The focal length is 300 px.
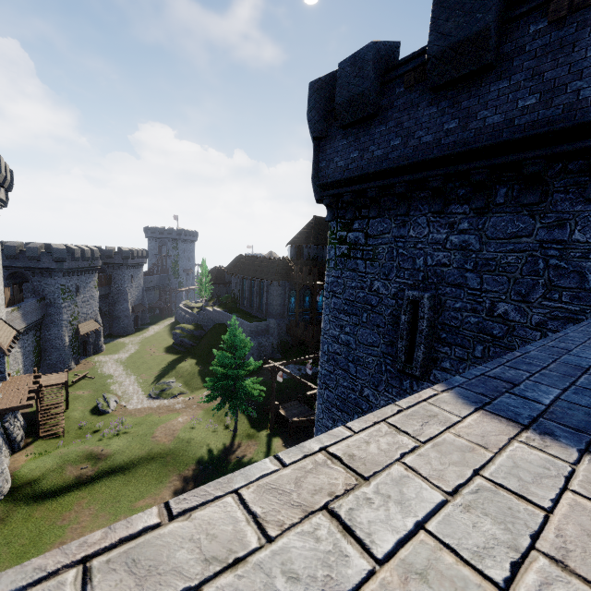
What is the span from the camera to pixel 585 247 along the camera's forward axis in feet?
18.4

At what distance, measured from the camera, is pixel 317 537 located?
79cm

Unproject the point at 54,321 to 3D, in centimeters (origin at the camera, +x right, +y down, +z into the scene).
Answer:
(-3236, 353, 3959)

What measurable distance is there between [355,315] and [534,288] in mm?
5020

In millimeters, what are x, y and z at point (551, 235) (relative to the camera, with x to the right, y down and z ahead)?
(5186, -1205, 5980)

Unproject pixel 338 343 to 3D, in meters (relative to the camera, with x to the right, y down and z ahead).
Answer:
(1.58, 1.78, 10.87)

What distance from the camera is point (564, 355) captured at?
2668 millimetres

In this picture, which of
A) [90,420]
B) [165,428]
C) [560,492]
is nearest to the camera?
[560,492]

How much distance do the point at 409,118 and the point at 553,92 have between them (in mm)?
3060

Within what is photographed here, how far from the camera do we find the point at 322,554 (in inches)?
29.5

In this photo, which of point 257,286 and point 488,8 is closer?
point 488,8

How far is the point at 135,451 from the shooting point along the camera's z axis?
81.3 feet

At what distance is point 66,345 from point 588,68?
52.8 m

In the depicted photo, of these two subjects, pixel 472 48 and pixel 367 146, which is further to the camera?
pixel 367 146

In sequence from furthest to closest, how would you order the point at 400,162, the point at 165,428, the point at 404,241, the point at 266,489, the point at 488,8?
1. the point at 165,428
2. the point at 404,241
3. the point at 400,162
4. the point at 488,8
5. the point at 266,489

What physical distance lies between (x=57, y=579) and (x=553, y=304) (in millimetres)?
7871

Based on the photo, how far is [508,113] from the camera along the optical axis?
609 centimetres

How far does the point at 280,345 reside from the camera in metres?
44.9

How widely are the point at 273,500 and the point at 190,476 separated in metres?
26.9

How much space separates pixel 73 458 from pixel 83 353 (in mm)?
29513

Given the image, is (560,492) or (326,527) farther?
(560,492)

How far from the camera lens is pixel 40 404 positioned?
27828 mm

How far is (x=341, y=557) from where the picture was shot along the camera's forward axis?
744mm
